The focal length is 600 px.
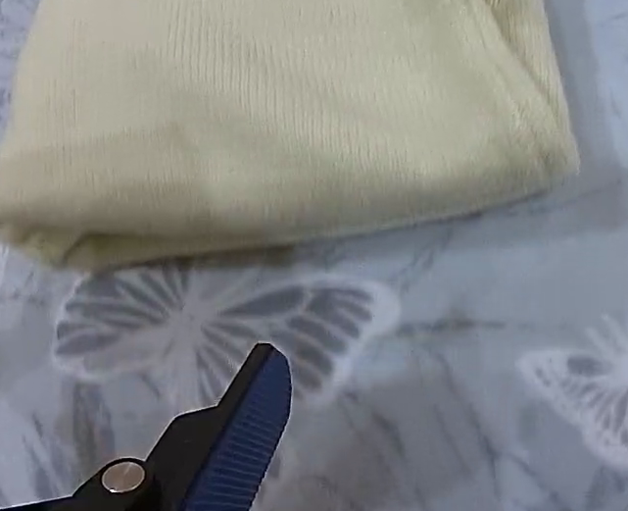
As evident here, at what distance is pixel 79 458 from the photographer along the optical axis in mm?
240

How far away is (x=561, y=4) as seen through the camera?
0.863 ft

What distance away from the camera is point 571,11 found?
0.259 m

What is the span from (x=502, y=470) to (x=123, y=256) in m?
0.176

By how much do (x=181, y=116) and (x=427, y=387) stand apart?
128 millimetres

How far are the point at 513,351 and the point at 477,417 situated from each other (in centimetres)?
2.7

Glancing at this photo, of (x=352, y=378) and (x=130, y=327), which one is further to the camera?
(x=130, y=327)

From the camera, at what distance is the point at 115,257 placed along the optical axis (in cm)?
26.1

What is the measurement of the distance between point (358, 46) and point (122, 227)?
10.8cm

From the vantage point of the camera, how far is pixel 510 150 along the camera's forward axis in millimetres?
171

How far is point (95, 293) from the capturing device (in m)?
0.269

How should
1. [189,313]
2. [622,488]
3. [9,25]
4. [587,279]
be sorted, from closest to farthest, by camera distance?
1. [622,488]
2. [587,279]
3. [189,313]
4. [9,25]

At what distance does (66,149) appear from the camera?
21.4 cm

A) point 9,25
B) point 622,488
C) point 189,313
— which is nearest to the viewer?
point 622,488

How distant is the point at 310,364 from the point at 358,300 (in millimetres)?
30

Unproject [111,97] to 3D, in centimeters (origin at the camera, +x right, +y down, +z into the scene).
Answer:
(-7.8, -5.6, 21.3)

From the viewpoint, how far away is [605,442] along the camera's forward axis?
0.183 m

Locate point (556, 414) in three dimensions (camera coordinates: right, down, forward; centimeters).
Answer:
(8.1, 5.6, 19.2)

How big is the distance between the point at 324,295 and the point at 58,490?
0.494 ft

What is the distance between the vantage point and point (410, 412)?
0.209 meters

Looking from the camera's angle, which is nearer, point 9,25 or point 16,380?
point 16,380

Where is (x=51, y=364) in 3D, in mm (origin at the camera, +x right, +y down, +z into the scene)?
(-124, 51, 262)
